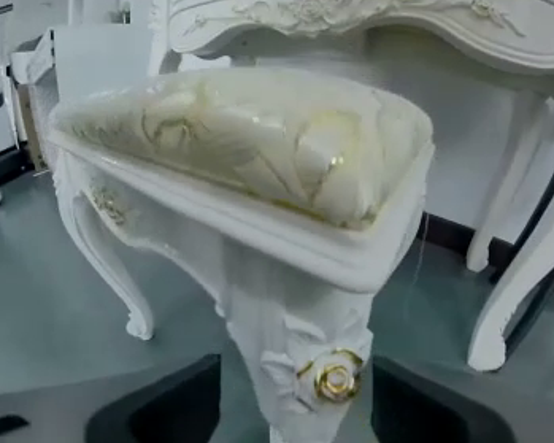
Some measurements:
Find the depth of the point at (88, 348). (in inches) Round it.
16 inches.

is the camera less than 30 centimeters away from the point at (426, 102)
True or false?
False.

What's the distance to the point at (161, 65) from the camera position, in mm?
541 millimeters.

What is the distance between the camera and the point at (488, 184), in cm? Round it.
56 centimeters.

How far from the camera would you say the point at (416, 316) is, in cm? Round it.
50 centimeters.

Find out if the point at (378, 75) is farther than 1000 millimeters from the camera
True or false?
False.

